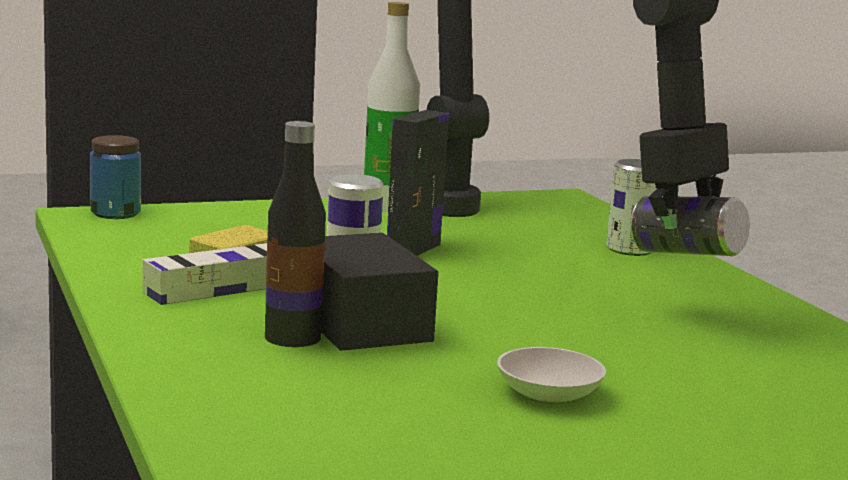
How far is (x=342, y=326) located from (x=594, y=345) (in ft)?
0.92

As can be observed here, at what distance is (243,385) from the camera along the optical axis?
128.2cm

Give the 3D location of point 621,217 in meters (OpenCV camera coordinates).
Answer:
(0.267, -0.030, 1.797)

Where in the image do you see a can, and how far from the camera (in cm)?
(694, 228), 148.3 cm

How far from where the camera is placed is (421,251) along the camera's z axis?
5.755 ft

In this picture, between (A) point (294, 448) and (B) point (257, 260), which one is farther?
(B) point (257, 260)

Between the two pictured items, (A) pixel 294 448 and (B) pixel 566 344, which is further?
(B) pixel 566 344

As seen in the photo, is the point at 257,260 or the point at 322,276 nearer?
the point at 322,276

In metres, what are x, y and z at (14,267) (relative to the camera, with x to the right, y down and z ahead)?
(-1.412, 0.095, 4.592)

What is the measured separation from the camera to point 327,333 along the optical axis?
141.9 cm

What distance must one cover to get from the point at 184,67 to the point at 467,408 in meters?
1.74

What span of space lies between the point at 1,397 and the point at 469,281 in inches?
87.59

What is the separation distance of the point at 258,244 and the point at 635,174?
1.701 feet

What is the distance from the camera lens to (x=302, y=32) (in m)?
2.90

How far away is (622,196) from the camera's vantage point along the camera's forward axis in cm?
179.1

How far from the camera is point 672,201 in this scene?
1.49m

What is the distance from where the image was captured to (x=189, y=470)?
43.24 inches

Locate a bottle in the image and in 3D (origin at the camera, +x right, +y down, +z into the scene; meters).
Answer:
(295, 246), at (-0.131, 0.007, 1.361)

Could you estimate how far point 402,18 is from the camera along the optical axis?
1.91 meters
